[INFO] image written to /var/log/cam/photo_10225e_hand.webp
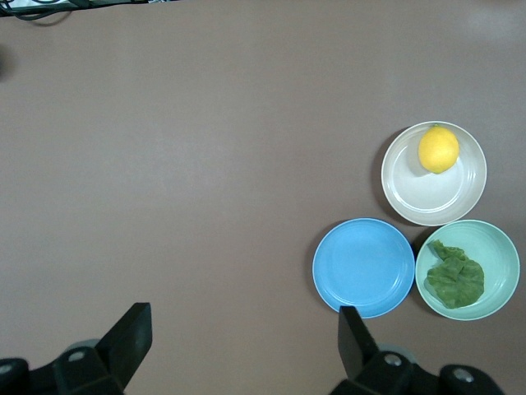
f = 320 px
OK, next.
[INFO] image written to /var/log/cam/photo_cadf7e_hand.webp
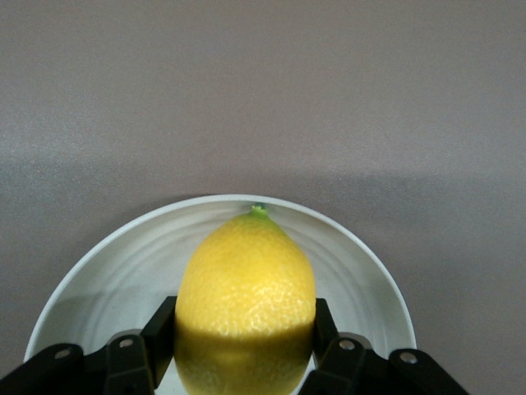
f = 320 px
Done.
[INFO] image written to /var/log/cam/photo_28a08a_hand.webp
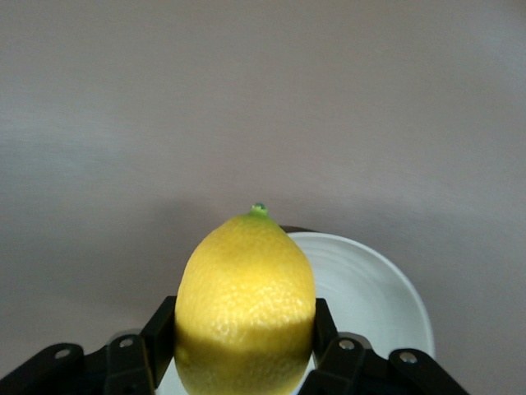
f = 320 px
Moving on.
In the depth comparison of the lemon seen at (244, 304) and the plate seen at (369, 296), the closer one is the lemon.
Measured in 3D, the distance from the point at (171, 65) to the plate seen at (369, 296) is 8.6 inches.
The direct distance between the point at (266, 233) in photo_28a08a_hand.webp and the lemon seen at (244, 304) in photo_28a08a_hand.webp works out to 1.3 inches.
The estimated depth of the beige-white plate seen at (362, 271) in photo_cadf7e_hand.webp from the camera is 6.5 inches.
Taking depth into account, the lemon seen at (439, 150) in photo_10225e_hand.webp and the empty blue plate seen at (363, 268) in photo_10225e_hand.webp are 10.3 inches apart.
